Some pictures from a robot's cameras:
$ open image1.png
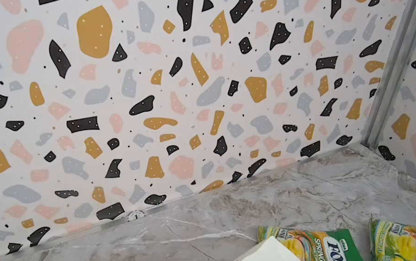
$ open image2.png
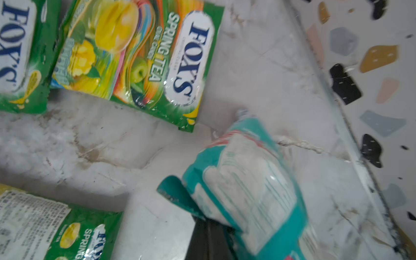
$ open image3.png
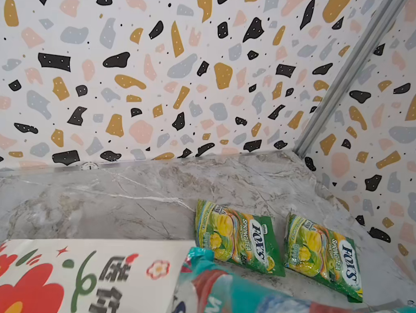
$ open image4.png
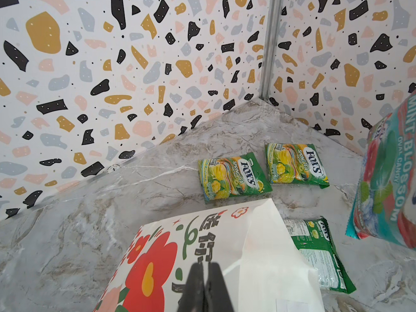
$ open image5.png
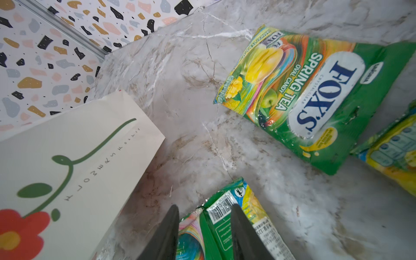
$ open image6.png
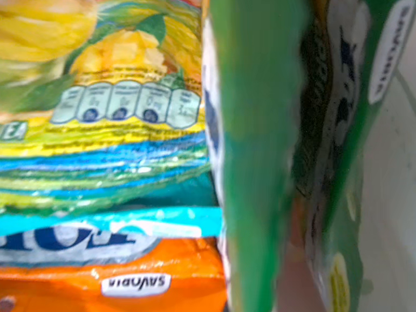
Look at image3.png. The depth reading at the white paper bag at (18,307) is 16.8 cm.
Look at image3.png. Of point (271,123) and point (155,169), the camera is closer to point (155,169).
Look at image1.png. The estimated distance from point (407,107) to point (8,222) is 88.2 cm.
